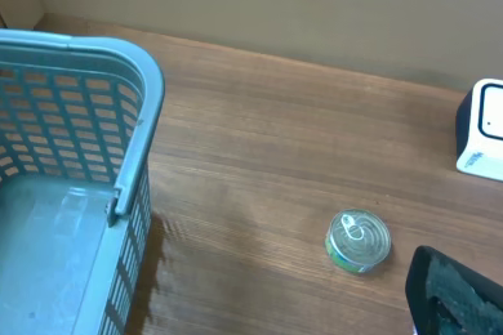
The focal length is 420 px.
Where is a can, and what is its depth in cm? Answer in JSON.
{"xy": [357, 241], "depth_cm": 52.7}
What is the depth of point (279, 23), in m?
0.736
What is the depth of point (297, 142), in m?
0.662
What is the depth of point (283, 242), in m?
0.565
